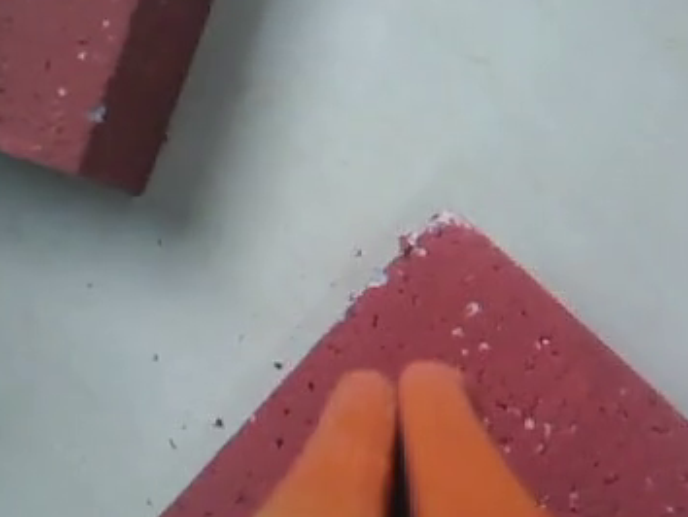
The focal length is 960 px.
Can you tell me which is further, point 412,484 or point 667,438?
point 667,438

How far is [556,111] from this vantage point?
293 millimetres

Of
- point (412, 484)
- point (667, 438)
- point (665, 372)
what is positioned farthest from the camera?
point (665, 372)

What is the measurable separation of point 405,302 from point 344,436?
149 mm

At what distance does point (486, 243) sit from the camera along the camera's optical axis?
0.244 metres

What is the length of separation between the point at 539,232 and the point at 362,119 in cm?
6.6

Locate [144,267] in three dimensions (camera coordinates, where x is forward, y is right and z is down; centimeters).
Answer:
(30.9, -6.3, 0.2)

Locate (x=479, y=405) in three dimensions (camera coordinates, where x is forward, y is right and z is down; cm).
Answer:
(24.3, 3.4, 3.7)

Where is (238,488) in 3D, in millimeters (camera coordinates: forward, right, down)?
(252, -27, 58)

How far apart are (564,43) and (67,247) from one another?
0.171m

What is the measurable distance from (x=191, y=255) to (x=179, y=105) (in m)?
0.048

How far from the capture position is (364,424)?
101mm

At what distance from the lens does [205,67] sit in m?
0.310

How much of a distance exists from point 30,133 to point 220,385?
0.313 feet

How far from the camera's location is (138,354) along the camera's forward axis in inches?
12.14

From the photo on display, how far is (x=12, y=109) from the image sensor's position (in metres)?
0.266

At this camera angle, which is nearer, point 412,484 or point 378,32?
point 412,484

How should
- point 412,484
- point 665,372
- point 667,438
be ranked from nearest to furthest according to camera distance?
point 412,484, point 667,438, point 665,372

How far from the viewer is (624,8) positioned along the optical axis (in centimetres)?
29.1

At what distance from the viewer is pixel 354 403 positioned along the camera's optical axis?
0.346 ft

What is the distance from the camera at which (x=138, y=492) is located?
306mm

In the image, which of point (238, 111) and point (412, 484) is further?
point (238, 111)

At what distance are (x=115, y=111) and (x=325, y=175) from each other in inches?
2.65
